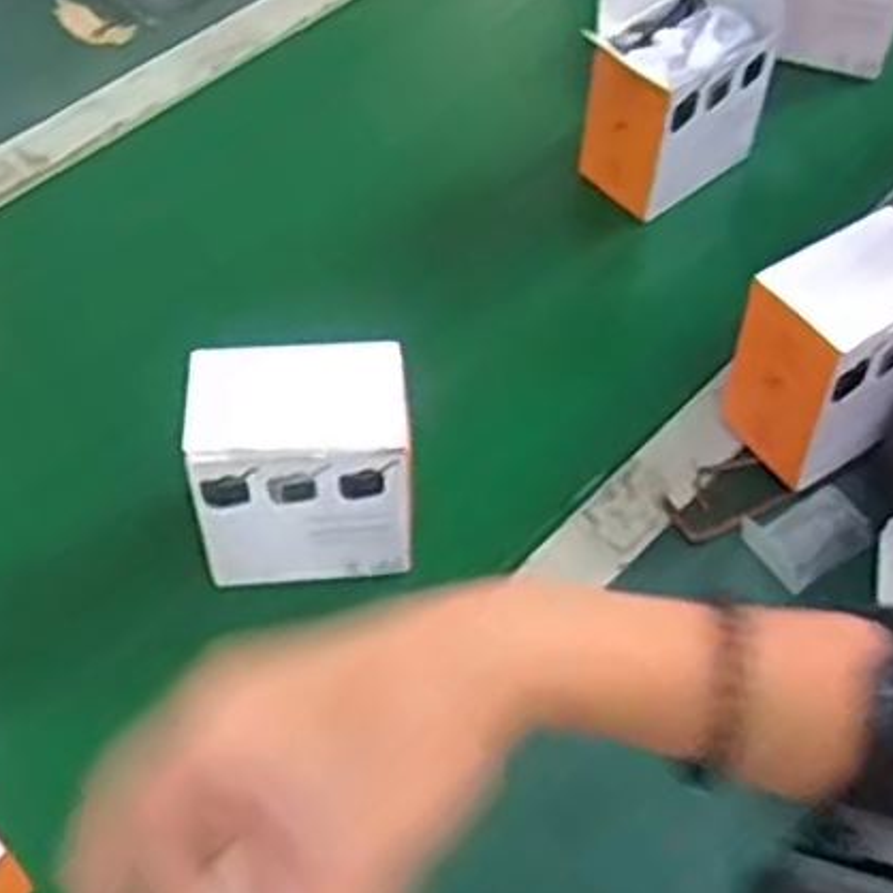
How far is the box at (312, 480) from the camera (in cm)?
62.8
